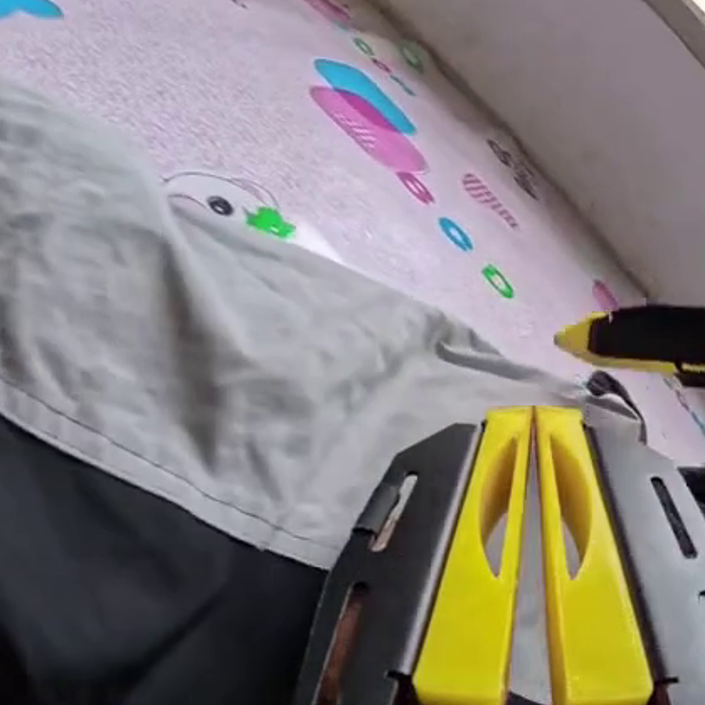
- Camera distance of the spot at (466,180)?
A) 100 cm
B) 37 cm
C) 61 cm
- C
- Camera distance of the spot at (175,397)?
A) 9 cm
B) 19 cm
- B
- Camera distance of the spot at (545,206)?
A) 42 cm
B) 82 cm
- B
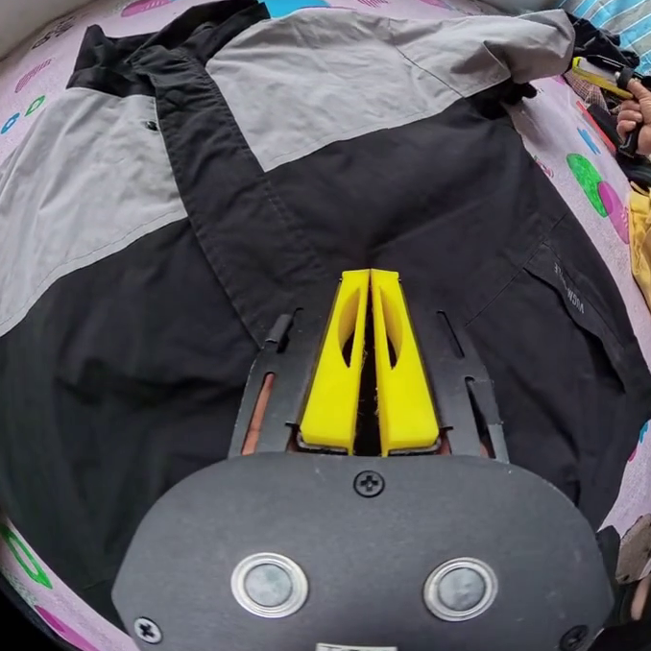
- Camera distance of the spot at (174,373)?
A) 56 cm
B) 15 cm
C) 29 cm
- B
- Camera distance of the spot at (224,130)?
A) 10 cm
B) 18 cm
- B
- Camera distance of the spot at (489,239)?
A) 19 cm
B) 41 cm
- A
